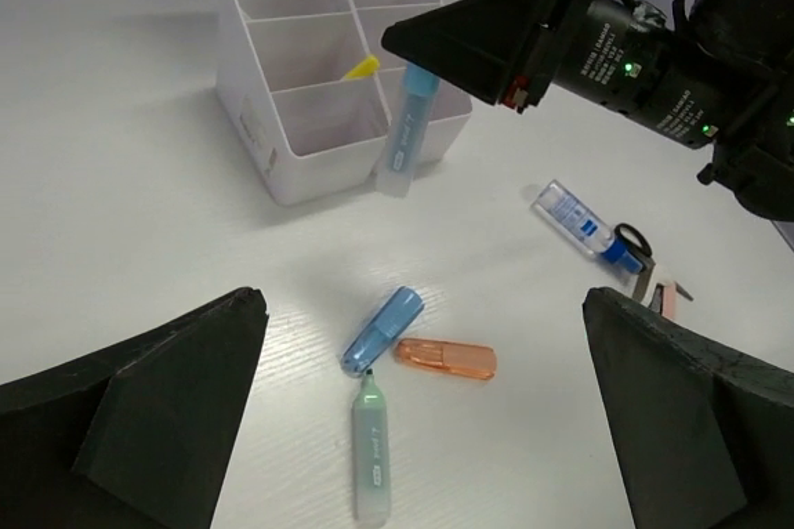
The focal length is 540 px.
the blue marker at <420, 84>_width	0.9 inches.
the pale-green marker at <368, 409> depth (from camera)	15.2 inches.
the white organizer at <307, 119> depth value	17.5 inches.
the orange marker at <450, 358> range from camera	17.0 inches.
